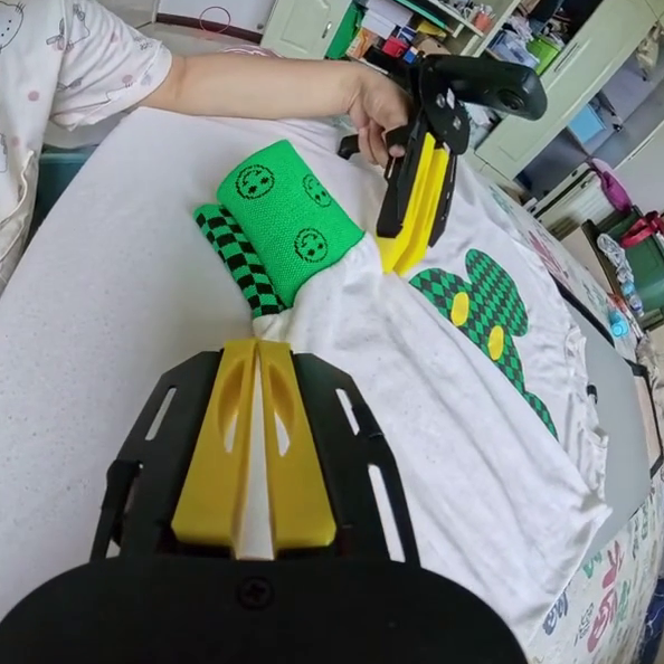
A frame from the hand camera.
Taking depth into account, the spot at pixel (463,245) and the spot at pixel (141,334) are 16.6 in apart.
The nearer to the camera, of the spot at pixel (463,245) and the spot at pixel (338,579), is the spot at pixel (338,579).
The depth of the spot at pixel (508,570) is 9.2 in.
